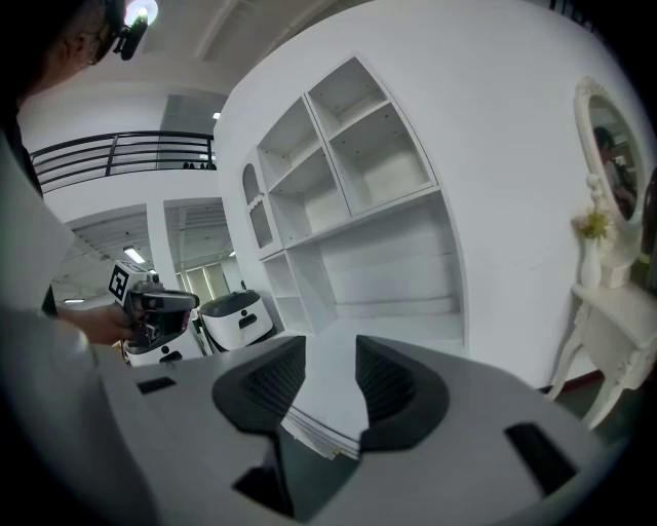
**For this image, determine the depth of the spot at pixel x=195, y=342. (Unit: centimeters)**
87.7cm.

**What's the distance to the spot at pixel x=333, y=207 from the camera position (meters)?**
0.809m.

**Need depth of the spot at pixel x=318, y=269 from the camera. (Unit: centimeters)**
91.7cm.

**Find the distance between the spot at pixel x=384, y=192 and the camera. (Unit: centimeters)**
63.5cm.

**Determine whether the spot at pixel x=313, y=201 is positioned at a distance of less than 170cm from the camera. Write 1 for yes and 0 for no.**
1

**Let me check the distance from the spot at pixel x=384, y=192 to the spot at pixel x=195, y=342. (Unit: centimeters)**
157.2cm.

